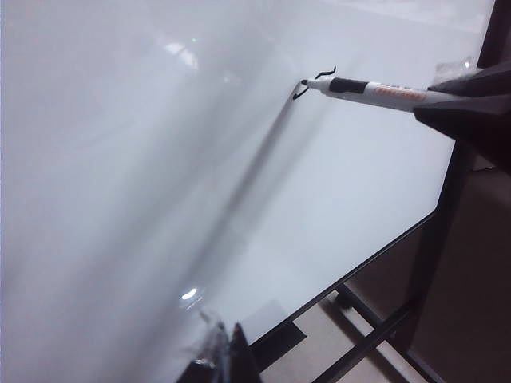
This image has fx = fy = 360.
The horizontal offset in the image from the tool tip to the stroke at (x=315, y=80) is 48 millimeters right.
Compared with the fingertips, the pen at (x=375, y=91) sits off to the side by 83 millimeters right.
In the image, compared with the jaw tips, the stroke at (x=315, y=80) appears higher.
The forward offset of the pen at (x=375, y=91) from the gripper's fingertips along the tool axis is 181 millimeters.
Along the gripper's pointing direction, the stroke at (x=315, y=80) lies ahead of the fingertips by 222 millimeters.
